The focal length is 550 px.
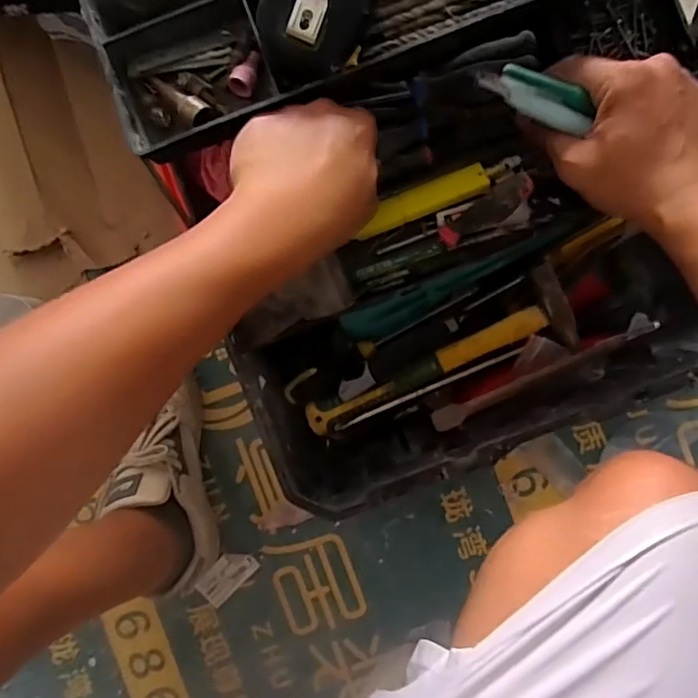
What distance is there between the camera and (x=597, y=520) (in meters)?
0.339

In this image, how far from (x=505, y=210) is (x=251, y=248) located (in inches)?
8.57

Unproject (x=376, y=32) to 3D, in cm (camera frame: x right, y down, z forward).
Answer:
(1.9, -21.6, 37.2)

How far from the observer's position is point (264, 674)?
0.655m

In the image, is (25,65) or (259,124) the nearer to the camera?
(259,124)

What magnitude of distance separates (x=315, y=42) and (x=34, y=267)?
0.469m

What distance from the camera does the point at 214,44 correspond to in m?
0.382

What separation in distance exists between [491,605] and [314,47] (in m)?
0.367

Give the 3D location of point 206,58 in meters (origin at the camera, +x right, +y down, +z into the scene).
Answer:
(-0.099, -0.202, 0.382)

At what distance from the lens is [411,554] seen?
64.5cm

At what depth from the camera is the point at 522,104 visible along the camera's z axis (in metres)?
0.370

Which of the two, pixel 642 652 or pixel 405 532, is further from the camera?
pixel 405 532

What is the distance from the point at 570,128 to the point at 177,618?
0.646 metres

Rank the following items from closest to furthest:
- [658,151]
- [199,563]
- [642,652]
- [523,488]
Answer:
[642,652] → [658,151] → [199,563] → [523,488]

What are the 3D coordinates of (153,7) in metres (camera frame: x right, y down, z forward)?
(-0.130, -0.226, 0.365)

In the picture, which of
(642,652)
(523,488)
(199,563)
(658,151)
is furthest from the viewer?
(523,488)

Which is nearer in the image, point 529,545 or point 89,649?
point 529,545

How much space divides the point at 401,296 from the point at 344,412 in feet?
0.426

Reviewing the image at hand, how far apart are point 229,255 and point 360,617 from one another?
51.0 centimetres

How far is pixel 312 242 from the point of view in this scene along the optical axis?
332 mm

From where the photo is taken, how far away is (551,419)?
505 millimetres

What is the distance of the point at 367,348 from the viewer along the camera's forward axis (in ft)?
1.829

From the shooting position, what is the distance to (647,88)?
33.6cm
